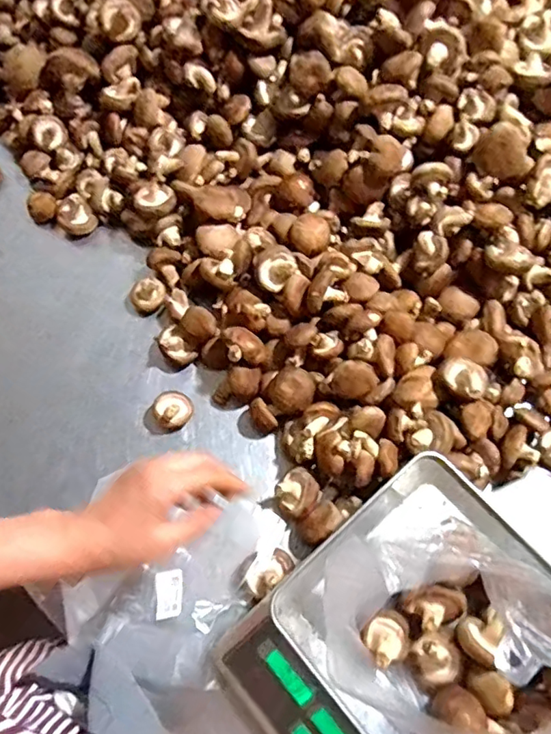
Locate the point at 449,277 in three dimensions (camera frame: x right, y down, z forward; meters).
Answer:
(0.224, -0.115, 0.704)

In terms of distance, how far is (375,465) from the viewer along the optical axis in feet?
1.985

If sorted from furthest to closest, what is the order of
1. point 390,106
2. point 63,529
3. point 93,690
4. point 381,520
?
point 390,106, point 381,520, point 93,690, point 63,529

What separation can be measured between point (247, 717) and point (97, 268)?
585mm

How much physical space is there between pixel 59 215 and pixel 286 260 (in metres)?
0.336

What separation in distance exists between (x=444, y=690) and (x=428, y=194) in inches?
21.71

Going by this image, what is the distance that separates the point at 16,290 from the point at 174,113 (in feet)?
1.140

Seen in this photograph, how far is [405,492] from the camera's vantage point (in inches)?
22.04

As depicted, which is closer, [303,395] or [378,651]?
[378,651]

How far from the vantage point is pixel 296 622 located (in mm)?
510

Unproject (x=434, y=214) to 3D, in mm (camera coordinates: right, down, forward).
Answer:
(205, -197, 702)

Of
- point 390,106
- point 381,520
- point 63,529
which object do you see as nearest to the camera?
point 63,529

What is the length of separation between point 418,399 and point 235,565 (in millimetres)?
276

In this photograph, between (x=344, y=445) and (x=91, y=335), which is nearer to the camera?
(x=344, y=445)

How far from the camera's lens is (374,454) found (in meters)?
0.604

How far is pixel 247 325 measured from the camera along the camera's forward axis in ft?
2.265

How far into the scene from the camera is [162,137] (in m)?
0.758

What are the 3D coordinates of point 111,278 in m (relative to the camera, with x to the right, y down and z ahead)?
(-0.229, -0.123, 0.759)

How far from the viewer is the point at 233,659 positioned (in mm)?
557

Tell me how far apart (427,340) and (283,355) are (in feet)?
0.584

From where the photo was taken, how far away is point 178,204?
729 mm

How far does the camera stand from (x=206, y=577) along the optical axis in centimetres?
60.8

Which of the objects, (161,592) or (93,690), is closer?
(93,690)
